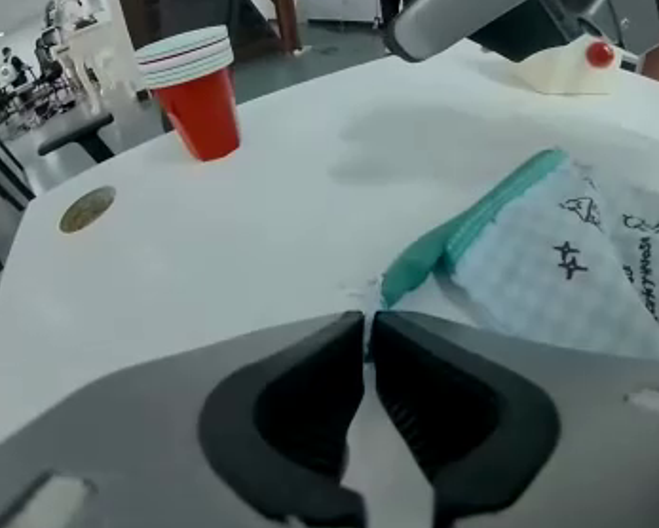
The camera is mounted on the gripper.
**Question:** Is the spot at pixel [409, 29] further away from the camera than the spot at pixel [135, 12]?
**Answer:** no

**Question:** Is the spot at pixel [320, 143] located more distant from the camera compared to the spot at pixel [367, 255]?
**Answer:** yes

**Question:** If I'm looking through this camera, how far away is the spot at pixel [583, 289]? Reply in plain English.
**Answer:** I'd estimate 8.7 cm.

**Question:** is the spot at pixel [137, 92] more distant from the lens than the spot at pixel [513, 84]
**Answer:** yes

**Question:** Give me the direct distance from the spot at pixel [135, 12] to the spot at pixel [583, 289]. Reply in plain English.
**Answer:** That's roughly 291.7 cm.

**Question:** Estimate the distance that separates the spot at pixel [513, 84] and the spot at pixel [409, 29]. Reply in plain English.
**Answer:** Roughly 25.9 cm in a straight line.

